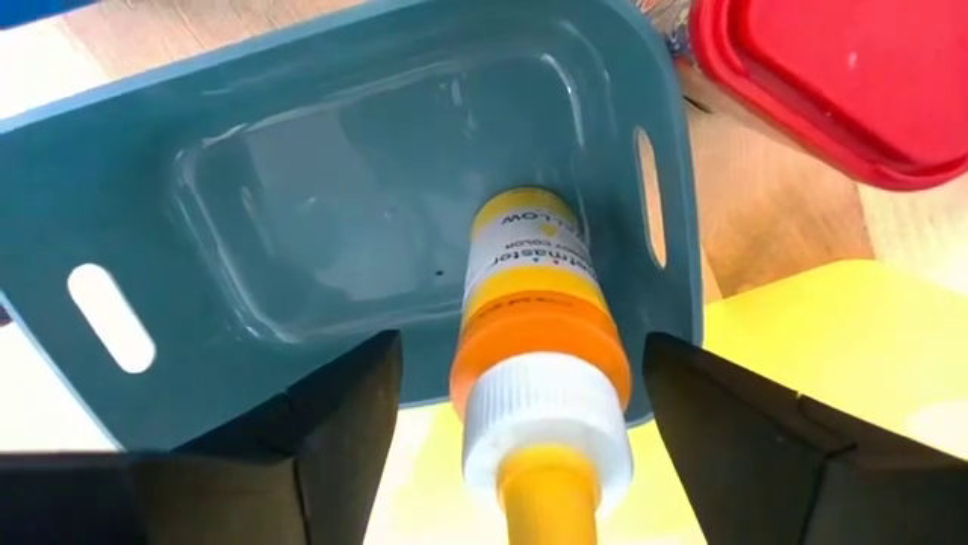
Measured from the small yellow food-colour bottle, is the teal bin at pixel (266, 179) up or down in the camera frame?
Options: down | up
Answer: up
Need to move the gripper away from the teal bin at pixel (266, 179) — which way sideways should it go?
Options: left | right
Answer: right
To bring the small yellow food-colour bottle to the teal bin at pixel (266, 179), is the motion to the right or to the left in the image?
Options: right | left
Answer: left
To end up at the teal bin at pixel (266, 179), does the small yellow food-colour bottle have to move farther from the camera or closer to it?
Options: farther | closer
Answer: farther
